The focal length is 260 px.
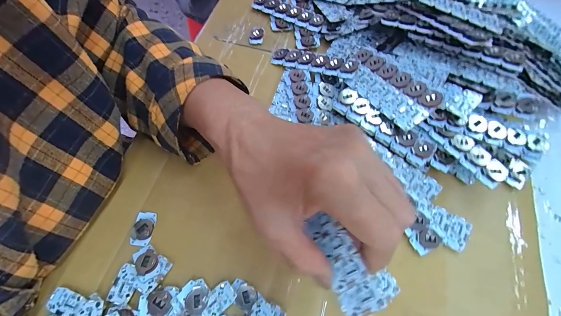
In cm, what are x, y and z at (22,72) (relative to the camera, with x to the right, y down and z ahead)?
(-17.4, -5.7, 17.2)

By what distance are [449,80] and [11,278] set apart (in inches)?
15.85

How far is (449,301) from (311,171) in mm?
196

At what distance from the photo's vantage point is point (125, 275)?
215 millimetres

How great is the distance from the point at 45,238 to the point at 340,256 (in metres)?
0.22

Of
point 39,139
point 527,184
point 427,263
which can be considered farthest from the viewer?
point 527,184

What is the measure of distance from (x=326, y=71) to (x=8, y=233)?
305 mm

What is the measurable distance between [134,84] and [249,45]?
169 millimetres

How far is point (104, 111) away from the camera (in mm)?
213

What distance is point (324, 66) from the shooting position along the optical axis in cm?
30.2

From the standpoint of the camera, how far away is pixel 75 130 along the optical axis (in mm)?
206

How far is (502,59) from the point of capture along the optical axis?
0.835ft

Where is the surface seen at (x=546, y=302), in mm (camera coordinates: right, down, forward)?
(230, 125, 231)

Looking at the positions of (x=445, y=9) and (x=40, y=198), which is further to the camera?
(x=445, y=9)

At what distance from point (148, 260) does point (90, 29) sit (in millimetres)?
208

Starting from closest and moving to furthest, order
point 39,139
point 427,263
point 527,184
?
point 39,139, point 427,263, point 527,184

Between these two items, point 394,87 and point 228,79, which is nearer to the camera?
point 228,79

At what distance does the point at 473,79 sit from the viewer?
259mm

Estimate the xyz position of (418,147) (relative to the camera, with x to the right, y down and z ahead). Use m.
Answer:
(0.133, -0.010, 0.257)

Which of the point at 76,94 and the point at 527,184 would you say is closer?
the point at 76,94

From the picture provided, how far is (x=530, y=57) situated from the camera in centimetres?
30.4

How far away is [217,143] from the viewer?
0.18 metres

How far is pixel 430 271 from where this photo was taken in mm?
235
